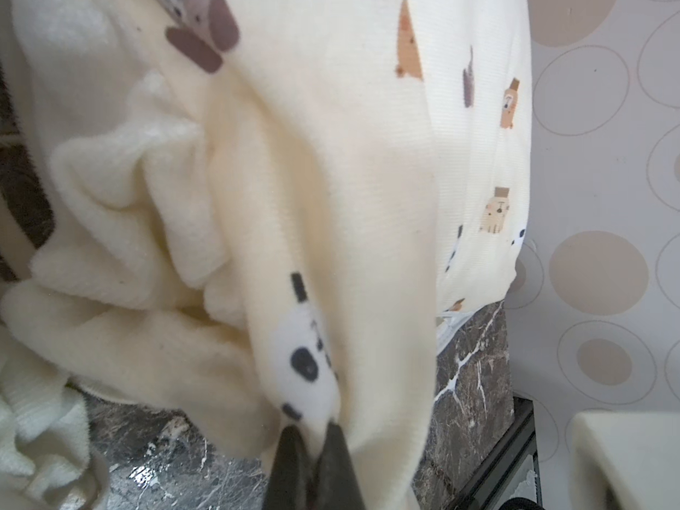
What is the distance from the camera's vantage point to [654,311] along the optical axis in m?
0.483

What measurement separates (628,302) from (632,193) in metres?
0.128

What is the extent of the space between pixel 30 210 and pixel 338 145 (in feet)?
0.476

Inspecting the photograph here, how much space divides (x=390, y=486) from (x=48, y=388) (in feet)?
0.411

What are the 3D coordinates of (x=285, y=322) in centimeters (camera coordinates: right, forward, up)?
(-1.2, 8.1, -1.4)

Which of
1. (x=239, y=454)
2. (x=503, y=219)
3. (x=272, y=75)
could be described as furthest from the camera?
(x=503, y=219)

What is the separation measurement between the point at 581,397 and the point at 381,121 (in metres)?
0.595

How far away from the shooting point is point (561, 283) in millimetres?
544

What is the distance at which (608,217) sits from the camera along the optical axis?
1.629ft

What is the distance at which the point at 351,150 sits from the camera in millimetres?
89

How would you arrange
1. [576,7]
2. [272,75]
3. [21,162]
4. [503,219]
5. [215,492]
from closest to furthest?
[272,75] → [21,162] → [215,492] → [503,219] → [576,7]

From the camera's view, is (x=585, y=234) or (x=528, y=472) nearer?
(x=585, y=234)

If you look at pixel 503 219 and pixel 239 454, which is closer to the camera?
pixel 239 454

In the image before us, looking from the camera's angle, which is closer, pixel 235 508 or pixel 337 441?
pixel 337 441

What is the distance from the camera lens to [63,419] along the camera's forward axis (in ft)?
0.473

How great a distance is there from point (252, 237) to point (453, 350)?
38.3 centimetres

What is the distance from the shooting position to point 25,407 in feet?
0.408

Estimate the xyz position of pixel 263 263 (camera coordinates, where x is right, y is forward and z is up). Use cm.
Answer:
(-1.8, 8.2, -0.2)

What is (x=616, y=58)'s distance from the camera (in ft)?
1.527

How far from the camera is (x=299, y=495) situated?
0.073 metres

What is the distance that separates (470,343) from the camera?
450 mm

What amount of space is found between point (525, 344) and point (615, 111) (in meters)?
0.318

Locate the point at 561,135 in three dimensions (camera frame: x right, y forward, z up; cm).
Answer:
(29.5, 51.5, 15.2)
